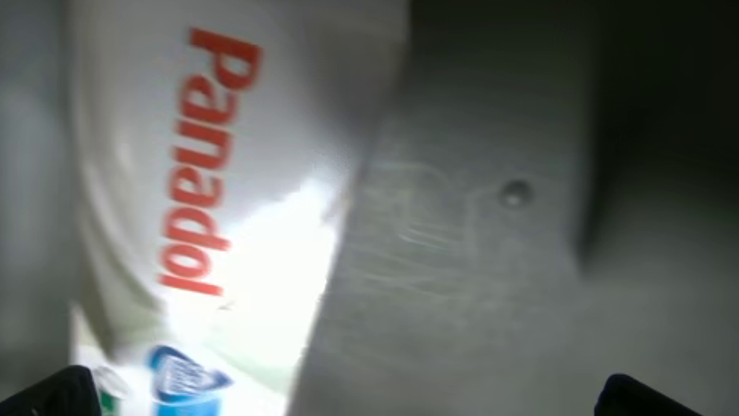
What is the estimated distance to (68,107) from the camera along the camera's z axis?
0.10m

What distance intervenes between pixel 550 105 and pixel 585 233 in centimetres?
3.1

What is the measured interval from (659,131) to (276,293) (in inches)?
3.14

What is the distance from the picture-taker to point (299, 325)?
0.10m

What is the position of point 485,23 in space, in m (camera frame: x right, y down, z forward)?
(0.021, -0.033, 0.091)

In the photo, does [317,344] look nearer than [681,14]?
No

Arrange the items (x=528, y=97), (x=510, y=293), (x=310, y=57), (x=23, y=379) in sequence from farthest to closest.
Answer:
1. (x=23, y=379)
2. (x=510, y=293)
3. (x=528, y=97)
4. (x=310, y=57)

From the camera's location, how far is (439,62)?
9.5 cm

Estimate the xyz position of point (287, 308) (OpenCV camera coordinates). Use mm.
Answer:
(-16, 19, 95)

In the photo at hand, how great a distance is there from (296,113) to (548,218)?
0.200 feet

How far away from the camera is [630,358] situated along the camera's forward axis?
0.410 ft

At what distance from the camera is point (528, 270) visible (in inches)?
4.52

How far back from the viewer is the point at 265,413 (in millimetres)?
110

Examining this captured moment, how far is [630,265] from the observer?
4.44 inches

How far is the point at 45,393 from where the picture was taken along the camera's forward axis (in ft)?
0.26

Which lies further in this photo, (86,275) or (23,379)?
(23,379)

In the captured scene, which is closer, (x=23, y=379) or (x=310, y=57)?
(x=310, y=57)

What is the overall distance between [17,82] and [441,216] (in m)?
0.09

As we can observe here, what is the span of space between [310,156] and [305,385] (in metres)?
0.08

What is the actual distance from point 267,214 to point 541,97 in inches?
2.20

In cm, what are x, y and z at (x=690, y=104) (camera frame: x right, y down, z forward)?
(6.0, -1.9, 9.6)

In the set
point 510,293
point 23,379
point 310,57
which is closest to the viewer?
point 310,57

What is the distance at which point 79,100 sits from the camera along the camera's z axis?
7.8cm
